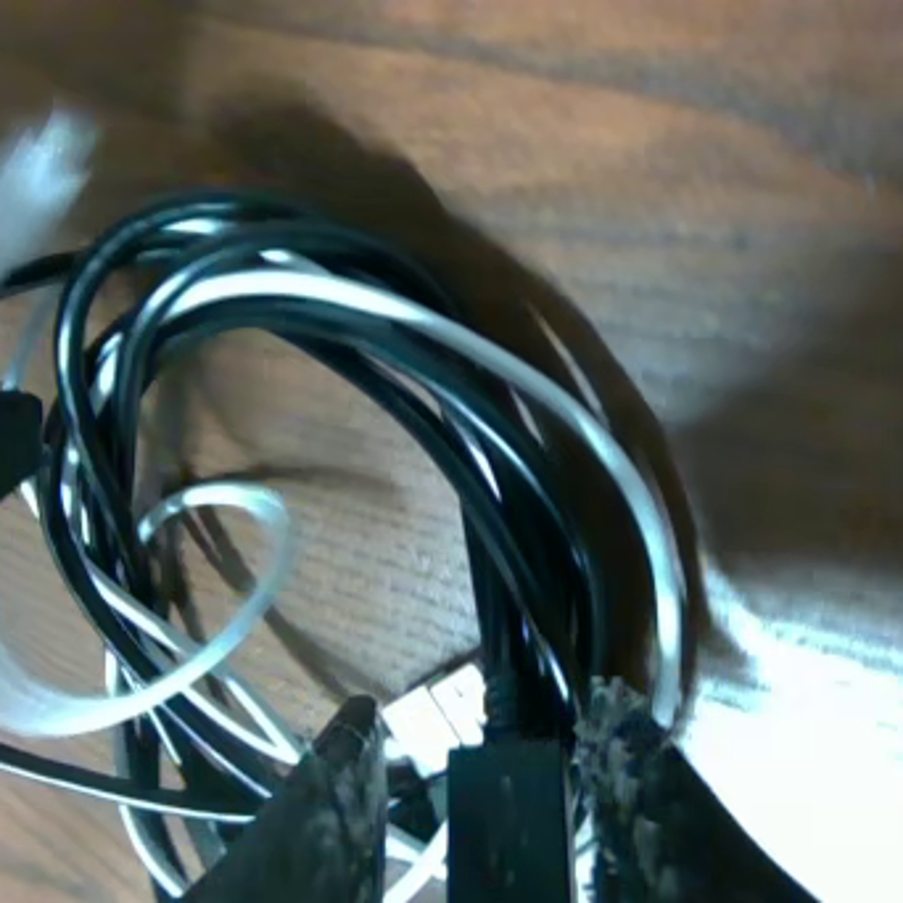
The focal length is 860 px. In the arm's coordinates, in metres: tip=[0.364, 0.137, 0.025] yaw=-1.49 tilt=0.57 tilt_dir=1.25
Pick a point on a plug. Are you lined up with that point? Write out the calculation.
Plug: pixel (508, 774)
Spot straight below the gripper: (496, 757)
Offset right in the image ≈ 0.002 m
Offset up in the image ≈ -0.002 m
Image right, in the arm's axes = (cos(yaw), sin(yaw)) = (cos(-1.49), sin(-1.49)) = (0.081, -0.997)
Image up, in the arm's axes = (-sin(yaw), cos(yaw)) = (0.997, 0.081)
Move = offset right × image right + offset up × image up = 0.002 × (0.081, -0.997) + (-0.002) × (0.997, 0.081) = (-0.002, -0.002) m
Goal = tip + move = (0.364, 0.137) + (-0.002, -0.002) = (0.362, 0.135) m
Length of the move = √((-0.002)² + (-0.002)²) = 0.003 m
Lined up (within 0.02 m)? 0.003 < 0.02, so yes
